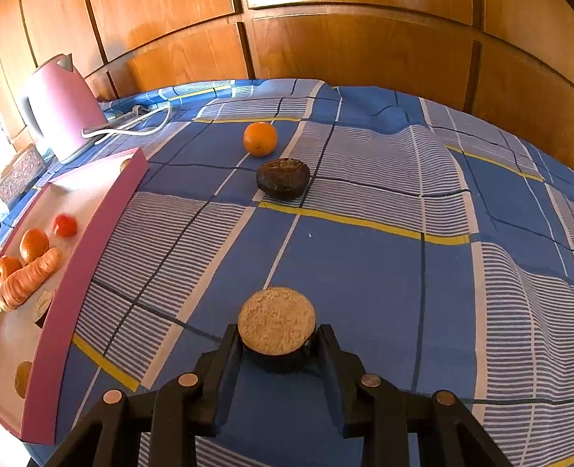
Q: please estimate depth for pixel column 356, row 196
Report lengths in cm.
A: roughly 20.3 centimetres
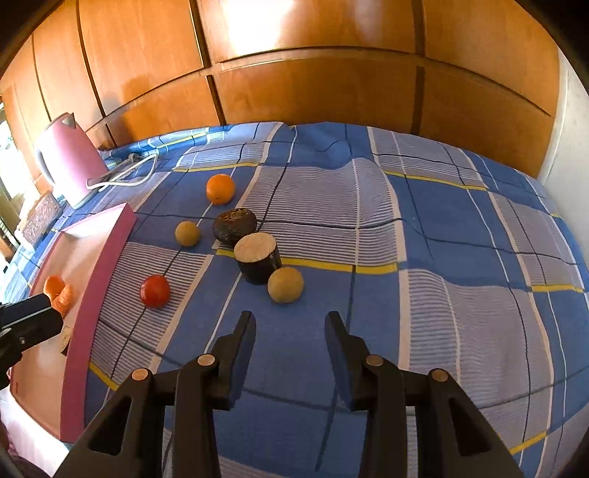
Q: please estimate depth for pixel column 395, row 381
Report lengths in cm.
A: roughly 6.3 centimetres
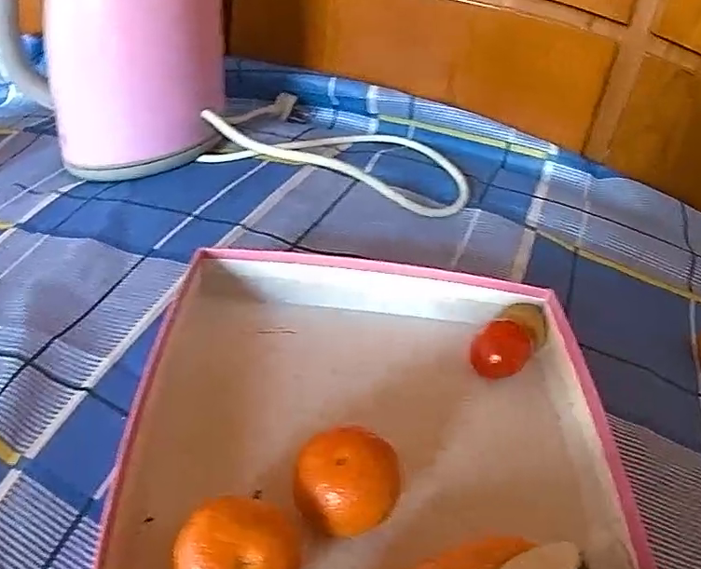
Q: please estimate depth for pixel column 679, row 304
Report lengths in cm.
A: roughly 37.3 centimetres
